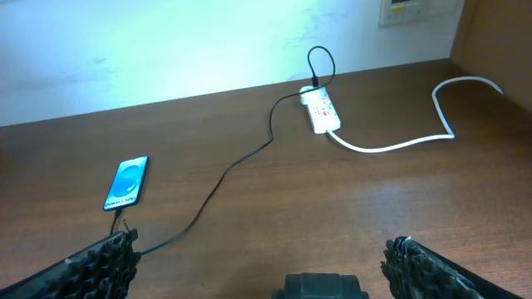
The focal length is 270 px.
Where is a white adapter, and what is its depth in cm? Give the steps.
Location: (314, 99)
Edge pixels: (309, 116), (333, 105)
Size in pixels = sqrt((333 - 309)**2 + (116 - 105)**2) = 26 px
True size ~ 7.2 cm
Distance from the camera = focal length * true size / size in pixels = 270 * 7.2 / 26 = 74.8 cm
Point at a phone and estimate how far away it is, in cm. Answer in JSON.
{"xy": [126, 186], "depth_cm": 61.5}
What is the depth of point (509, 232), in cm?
41.0
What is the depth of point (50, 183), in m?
0.68
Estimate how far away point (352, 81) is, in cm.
84.8
